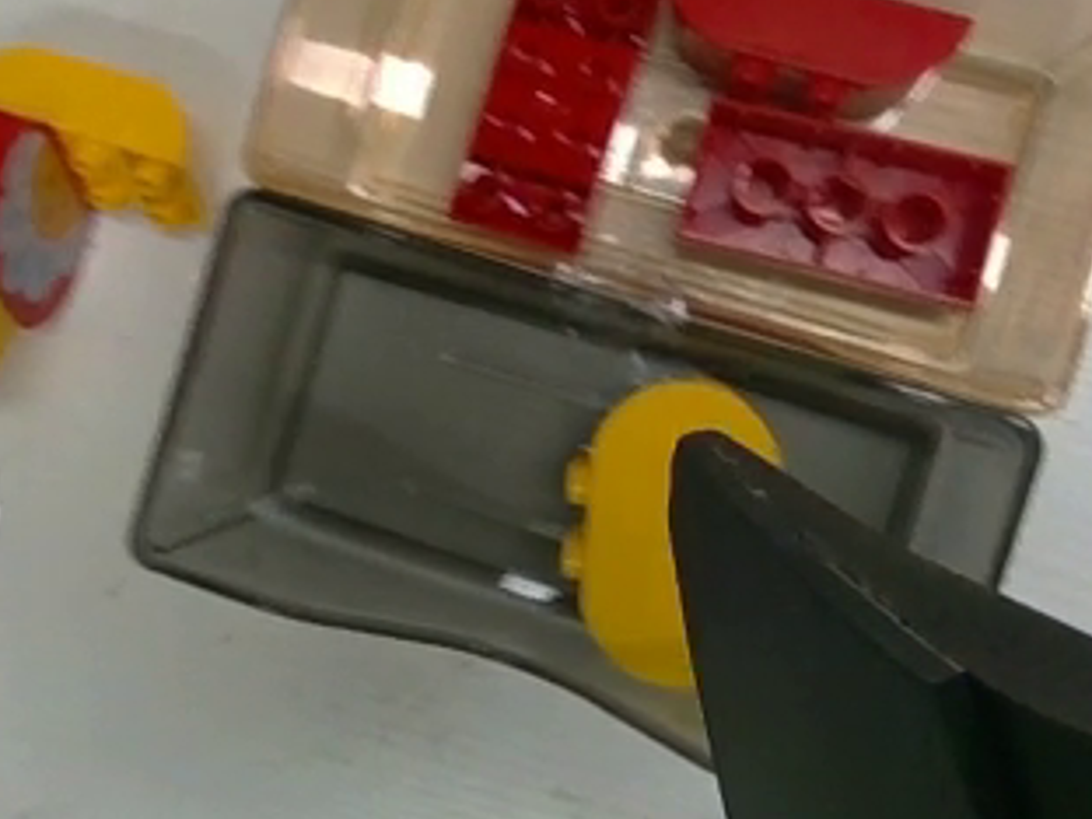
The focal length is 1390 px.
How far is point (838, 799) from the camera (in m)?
0.097
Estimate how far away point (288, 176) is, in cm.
29.3
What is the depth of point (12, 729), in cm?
35.3
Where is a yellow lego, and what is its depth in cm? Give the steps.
Location: (621, 561)
Edges: (602, 648), (706, 381)
Size in the image = √((706 - 602)² + (648 - 381)²) = 287 px
Actual size ≈ 6.0 cm
Depth = focal length × actual size / size in the image = 1390 × 6.0 / 287 = 29.1 cm
